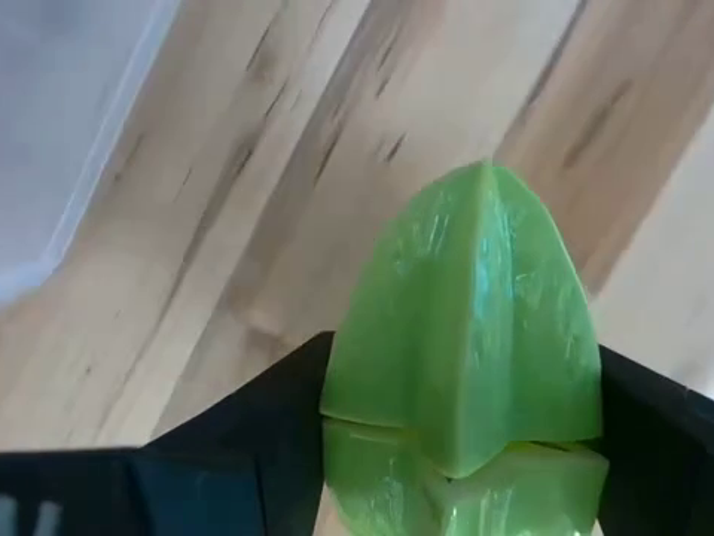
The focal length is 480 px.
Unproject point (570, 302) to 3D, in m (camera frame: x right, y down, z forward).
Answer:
(0.035, 0.006, 0.076)

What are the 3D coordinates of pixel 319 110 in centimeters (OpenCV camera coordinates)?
(-0.9, -3.9, 12.2)

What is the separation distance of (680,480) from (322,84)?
10.8 centimetres

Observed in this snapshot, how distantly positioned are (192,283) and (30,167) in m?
0.047

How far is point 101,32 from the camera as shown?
0.121m

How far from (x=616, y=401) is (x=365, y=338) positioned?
42 millimetres

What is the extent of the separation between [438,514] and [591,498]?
1.03 inches

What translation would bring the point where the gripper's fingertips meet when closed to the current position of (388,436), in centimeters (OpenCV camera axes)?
(-1.6, 0.8, -2.9)

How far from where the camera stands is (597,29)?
0.116 metres

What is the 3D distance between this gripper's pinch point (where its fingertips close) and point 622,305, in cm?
5.6

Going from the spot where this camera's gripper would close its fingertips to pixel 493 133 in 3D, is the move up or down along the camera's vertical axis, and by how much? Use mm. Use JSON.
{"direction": "up", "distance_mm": 54}

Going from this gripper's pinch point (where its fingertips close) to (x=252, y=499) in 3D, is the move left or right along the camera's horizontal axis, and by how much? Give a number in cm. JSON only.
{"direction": "left", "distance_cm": 3.4}

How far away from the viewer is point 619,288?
0.126 meters

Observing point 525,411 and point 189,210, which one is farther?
point 189,210

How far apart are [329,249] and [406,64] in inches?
1.97

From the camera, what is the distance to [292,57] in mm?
120

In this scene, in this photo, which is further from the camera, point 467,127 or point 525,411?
point 467,127

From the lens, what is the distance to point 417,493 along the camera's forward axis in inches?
2.96

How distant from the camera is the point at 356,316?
0.276 feet

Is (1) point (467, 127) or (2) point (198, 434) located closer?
(2) point (198, 434)

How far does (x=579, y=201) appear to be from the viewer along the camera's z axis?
12.2 centimetres

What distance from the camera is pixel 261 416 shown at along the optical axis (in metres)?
0.069

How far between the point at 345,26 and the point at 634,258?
0.096 meters

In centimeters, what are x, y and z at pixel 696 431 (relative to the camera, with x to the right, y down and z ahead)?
(4.4, 2.1, 5.8)

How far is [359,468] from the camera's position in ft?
0.261
